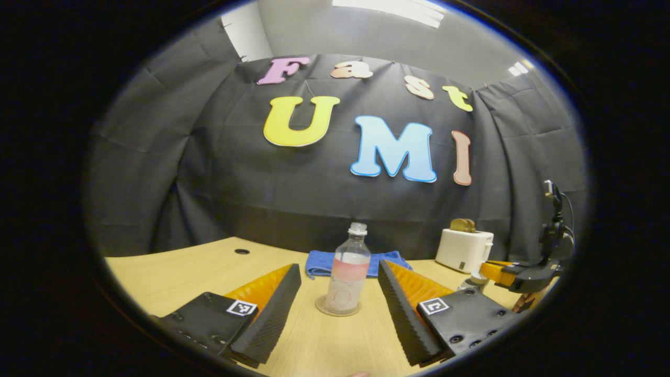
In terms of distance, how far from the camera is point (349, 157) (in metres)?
0.677

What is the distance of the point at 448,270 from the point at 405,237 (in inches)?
9.91

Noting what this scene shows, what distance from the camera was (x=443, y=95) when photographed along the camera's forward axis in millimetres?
729

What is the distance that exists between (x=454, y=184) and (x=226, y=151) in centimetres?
112.9

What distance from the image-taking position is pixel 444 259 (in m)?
0.536

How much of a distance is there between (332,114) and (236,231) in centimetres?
76.7

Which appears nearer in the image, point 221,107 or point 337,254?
point 337,254

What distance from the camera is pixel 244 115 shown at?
72.1cm

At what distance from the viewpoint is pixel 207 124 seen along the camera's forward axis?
70.6 cm

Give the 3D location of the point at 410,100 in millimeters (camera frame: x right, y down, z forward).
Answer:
(412, -567, 728)

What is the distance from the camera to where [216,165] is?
0.674 m

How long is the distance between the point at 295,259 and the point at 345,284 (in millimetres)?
363

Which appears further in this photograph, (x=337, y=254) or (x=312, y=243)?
(x=312, y=243)

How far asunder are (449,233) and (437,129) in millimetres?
579

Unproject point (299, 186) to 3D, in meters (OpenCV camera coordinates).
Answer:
(-0.149, -0.022, 0.666)

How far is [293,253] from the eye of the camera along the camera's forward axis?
2.049 ft

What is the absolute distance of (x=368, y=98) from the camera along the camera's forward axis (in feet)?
2.405

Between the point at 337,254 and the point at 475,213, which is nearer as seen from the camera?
the point at 337,254

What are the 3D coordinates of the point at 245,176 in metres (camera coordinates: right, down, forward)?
(-0.409, -0.075, 0.673)

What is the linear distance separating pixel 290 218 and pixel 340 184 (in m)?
0.256

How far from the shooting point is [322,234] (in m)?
0.644
